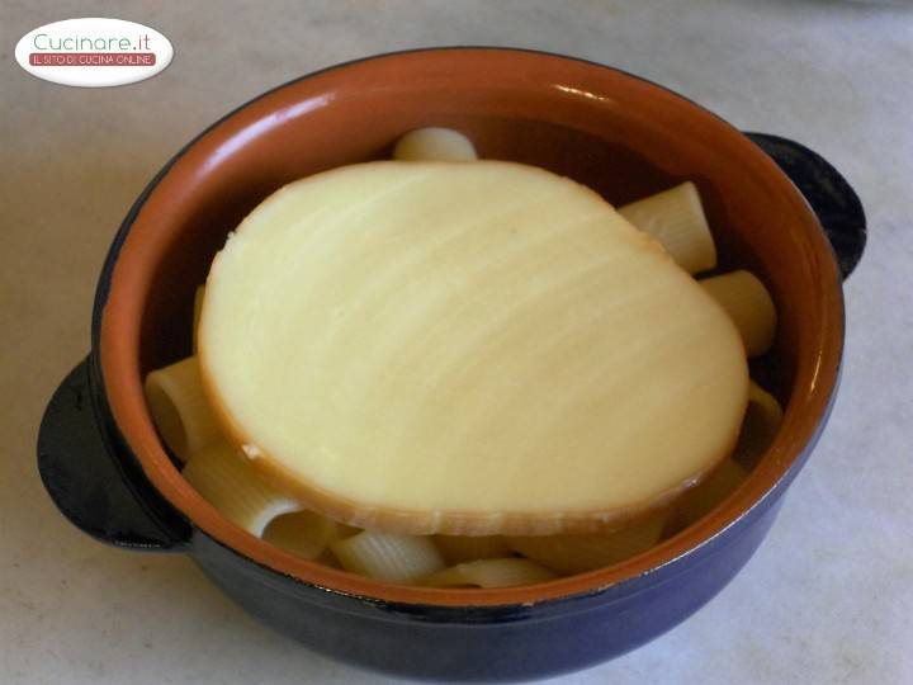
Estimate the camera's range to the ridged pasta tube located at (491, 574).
From the viewpoint of this photo, the ridged pasta tube located at (491, 574) is 14.3 in away.

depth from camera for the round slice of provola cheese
From the lens, the round slice of provola cheese is about 15.2 in away.

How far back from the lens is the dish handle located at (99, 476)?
The estimated depth of the dish handle located at (99, 476) from the camera is 14.3 in.

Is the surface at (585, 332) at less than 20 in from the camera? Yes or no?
yes

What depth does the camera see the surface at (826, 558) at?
From the viewpoint of this photo, the surface at (826, 558) is 16.2 in away.

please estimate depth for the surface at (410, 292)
The surface at (410, 292) lies at roughly 15.7 in from the camera.

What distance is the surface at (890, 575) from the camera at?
The camera depth at the surface at (890, 575) is 16.1 in.

